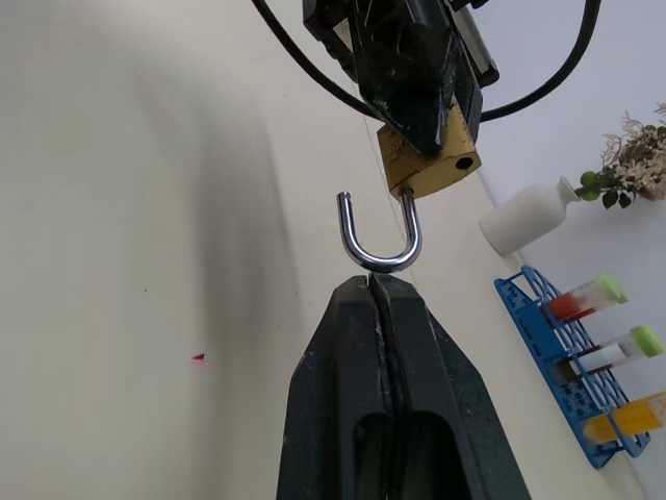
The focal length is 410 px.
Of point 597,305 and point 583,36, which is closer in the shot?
point 583,36

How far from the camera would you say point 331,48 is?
161 mm

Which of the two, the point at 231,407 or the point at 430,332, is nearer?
the point at 430,332

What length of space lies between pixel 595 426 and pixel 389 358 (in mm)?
557

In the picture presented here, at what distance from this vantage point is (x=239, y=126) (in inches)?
12.54

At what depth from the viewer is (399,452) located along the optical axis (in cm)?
6.1

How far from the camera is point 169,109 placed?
10.80 inches

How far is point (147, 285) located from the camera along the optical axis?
0.641ft

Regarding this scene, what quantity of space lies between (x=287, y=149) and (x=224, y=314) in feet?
0.58

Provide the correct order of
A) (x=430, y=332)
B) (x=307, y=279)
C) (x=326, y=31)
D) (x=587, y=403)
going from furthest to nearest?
(x=587, y=403) → (x=307, y=279) → (x=326, y=31) → (x=430, y=332)

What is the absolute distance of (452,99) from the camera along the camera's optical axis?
0.11 metres

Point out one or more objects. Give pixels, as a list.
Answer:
- shackle (378,236)

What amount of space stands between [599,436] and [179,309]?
52.6cm

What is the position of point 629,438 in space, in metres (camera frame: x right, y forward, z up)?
(0.350, 0.472, -0.219)

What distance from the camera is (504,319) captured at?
0.53 m

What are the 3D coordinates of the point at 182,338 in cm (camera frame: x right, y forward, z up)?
(-6.9, 19.3, -4.2)

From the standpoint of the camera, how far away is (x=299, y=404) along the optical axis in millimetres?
63

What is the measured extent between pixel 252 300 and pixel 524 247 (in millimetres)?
625
